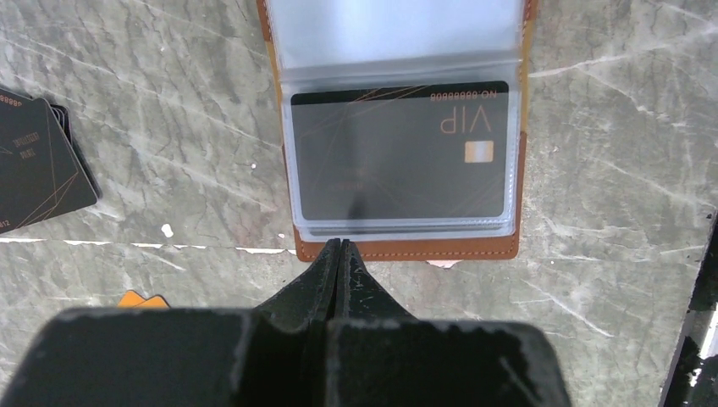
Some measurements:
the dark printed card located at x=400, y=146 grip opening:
0.053 meters.
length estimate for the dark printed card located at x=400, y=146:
0.083 meters.
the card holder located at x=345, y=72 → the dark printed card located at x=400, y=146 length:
0.035 meters.
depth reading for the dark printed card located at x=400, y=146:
0.145 meters.
